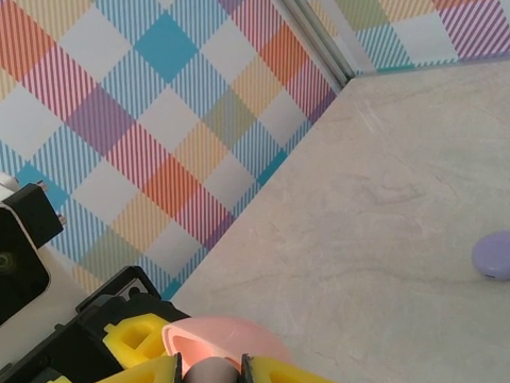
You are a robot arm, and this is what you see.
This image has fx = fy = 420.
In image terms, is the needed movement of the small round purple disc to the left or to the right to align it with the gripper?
left
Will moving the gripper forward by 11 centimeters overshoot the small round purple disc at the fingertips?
Nope
